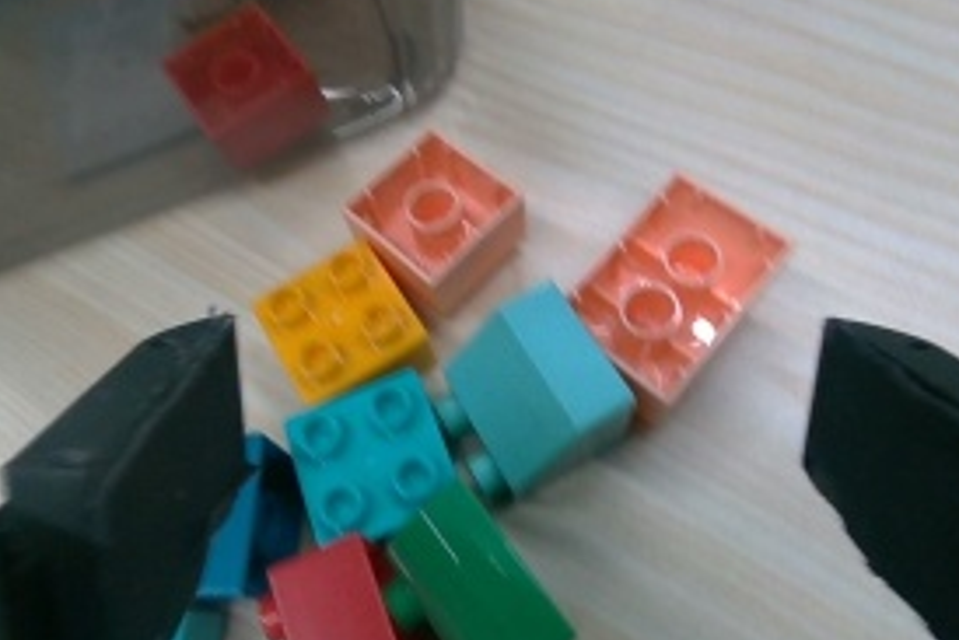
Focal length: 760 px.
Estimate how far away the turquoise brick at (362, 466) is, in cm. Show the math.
Physical size ≈ 3.0 cm
Endpoints: (307, 489), (440, 436)
Size in the image = sqrt((440 - 307)^2 + (489 - 436)^2) = 143 px
Depth = focal length * physical size / size in the image = 760 * 3.0 / 143 = 15.9 cm
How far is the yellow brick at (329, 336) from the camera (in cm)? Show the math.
Physical size ≈ 3.0 cm
Endpoints: (286, 361), (402, 297)
Size in the image = sqrt((402 - 286)^2 + (361 - 297)^2) = 132 px
Depth = focal length * physical size / size in the image = 760 * 3.0 / 132 = 17.3 cm
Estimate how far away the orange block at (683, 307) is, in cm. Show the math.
Physical size ≈ 3.1 cm
Endpoints: (611, 253), (723, 337)
Size in the image = sqrt((723 - 611)^2 + (337 - 253)^2) = 140 px
Depth = focal length * physical size / size in the image = 760 * 3.1 / 140 = 16.8 cm
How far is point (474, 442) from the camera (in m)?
0.173
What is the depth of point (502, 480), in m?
0.165
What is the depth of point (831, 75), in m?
0.212
